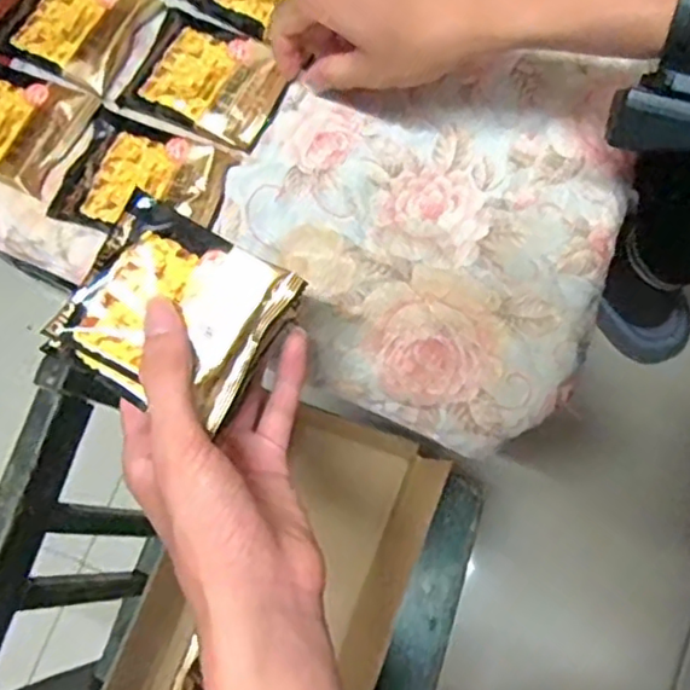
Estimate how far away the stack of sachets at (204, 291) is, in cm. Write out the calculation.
Edge pixels: (94, 259), (260, 363)
True span ≈ 8.6 cm
Span in pixels = sqrt((260 - 94)^2 + (363 - 259)^2) = 196 px
Focal length ≈ 730 px
Distance from the camera = focal length * true span / span in pixels = 730 * 8.6 / 196 = 32.0 cm
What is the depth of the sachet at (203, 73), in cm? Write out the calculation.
Edge pixels: (145, 59), (278, 107)
True span ≈ 8.9 cm
Span in pixels = sqrt((278 - 145)^2 + (107 - 59)^2) = 141 px
Distance from the camera = focal length * true span / span in pixels = 730 * 8.9 / 141 = 46.1 cm
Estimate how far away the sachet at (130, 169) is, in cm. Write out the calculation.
Edge pixels: (70, 165), (217, 213)
True span ≈ 9.4 cm
Span in pixels = sqrt((217 - 70)^2 + (213 - 165)^2) = 155 px
Distance from the camera = focal length * true span / span in pixels = 730 * 9.4 / 155 = 44.3 cm
